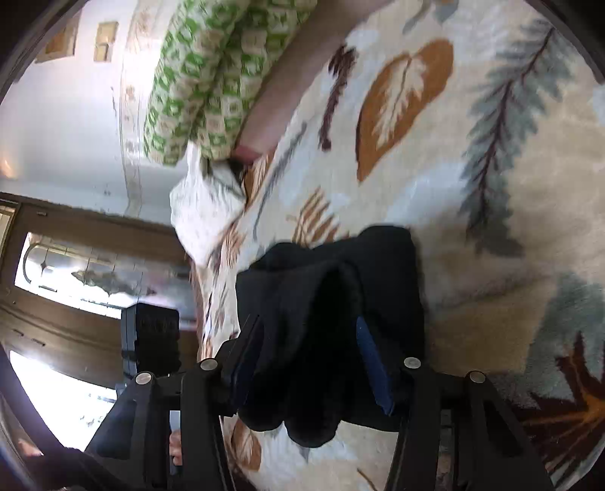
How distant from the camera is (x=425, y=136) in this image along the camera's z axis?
137 millimetres

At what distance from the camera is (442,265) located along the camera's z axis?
0.118m

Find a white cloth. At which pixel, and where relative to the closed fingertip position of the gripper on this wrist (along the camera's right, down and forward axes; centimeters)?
(204,208), offset (-27.0, -16.8, 42.2)

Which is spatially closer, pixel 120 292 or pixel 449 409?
pixel 449 409

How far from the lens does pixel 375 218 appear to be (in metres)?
0.174

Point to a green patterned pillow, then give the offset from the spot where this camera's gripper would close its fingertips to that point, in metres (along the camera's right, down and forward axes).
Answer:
(212, 72), offset (-0.151, -0.328, 0.121)

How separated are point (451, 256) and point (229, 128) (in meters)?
0.451

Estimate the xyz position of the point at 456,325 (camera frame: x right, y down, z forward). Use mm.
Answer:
(79, 35, 102)

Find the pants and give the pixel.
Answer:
(329, 302)

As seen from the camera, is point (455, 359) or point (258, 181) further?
point (258, 181)

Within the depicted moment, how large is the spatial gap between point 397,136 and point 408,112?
0.025 metres

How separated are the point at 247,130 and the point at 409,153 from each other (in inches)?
16.57

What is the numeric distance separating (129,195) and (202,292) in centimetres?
82.3

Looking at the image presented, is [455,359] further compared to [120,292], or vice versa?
[120,292]

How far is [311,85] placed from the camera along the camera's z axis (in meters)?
0.337

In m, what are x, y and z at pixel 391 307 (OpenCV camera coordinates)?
(0.046, 0.027, 0.121)

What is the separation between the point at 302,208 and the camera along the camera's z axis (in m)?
0.282

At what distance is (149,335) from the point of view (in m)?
0.197

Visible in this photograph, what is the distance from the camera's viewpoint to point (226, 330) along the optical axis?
0.474m

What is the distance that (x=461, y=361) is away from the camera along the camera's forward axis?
9.3 centimetres
